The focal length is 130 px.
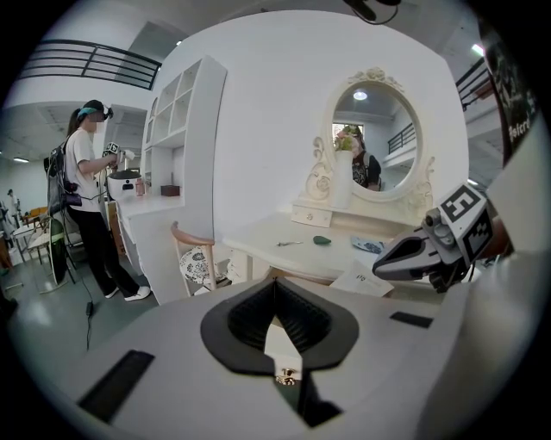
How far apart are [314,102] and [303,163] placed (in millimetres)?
339

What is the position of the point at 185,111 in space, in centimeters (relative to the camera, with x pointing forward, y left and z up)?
(62.8, 62.5, 75.6)

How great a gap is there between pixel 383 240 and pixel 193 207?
1.084 metres

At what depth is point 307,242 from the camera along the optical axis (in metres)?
0.384

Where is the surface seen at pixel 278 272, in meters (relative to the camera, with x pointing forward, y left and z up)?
(0.353, -0.010, -0.149)

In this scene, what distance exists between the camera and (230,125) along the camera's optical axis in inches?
29.94

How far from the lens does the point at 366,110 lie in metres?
0.452

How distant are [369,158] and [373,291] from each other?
0.605 meters

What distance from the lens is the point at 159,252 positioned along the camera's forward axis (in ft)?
2.027

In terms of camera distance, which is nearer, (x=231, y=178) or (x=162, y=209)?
(x=162, y=209)

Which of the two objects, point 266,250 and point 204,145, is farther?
point 204,145

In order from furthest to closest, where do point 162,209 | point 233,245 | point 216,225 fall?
point 216,225, point 162,209, point 233,245

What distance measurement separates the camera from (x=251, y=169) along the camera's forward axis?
0.768 m

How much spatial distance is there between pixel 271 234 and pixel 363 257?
0.920 feet

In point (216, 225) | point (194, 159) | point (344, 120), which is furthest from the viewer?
point (216, 225)

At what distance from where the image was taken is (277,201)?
738mm

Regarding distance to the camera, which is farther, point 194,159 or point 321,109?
point 194,159

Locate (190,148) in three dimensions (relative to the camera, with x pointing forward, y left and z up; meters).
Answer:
(0.678, 0.547, 0.458)

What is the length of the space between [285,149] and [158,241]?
907 mm

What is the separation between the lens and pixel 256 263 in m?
0.398

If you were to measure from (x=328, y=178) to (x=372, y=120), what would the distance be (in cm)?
39.9

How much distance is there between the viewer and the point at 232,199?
88.4cm

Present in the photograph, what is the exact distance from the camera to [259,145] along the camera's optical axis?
0.708 metres
